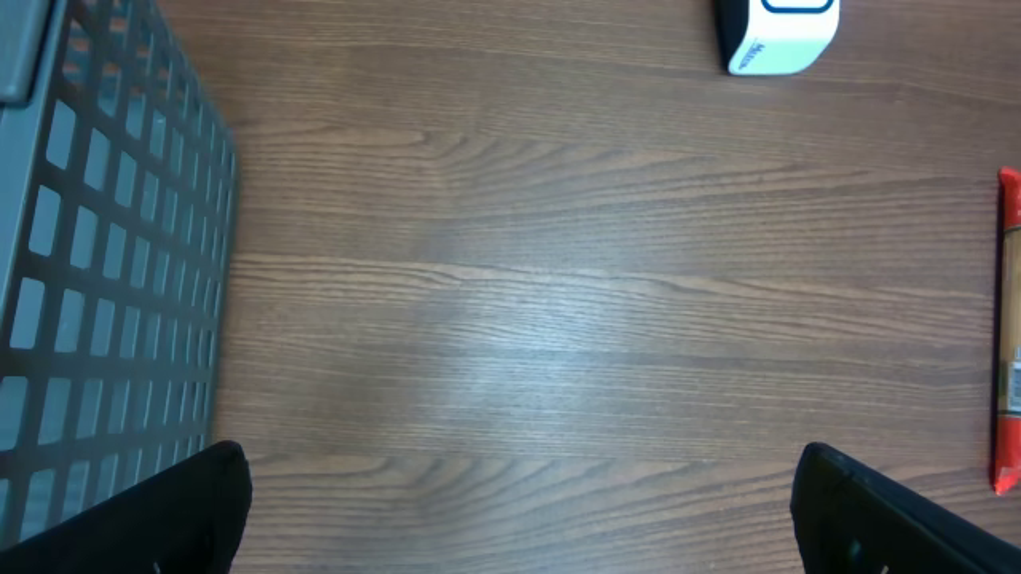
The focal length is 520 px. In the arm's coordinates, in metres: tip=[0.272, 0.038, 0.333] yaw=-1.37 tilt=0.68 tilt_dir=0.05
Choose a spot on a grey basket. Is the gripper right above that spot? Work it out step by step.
Grey basket: pixel (118, 182)
Where the gripper would land: (463, 415)
Error right in the picture ≈ -0.174 m
Error up in the picture ≈ 0.114 m
Picture right, in the arm's axes = (cos(yaw), sin(yaw)) = (cos(-1.37), sin(-1.37)) = (0.199, -0.980)
Picture up, in the arm's axes = (-sin(yaw), cos(yaw)) = (0.980, 0.199)
Move = error right · picture right + error up · picture up = -0.174 · (0.199, -0.980) + 0.114 · (0.980, 0.199) = (0.077, 0.193) m
Target = tip + move = (0.272, 0.038) + (0.077, 0.193) = (0.349, 0.231) m
Length of the move = √(0.077² + 0.193²) = 0.208 m
Lined up (within 0.02 m)? 0.208 ≥ 0.02, so no
